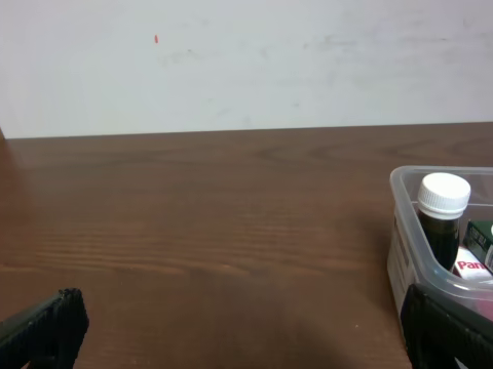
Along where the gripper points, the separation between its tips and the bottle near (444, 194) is five inches.
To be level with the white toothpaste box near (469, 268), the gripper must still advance five inches.
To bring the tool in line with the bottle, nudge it right.
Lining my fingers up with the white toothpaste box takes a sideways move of seven inches to the right.
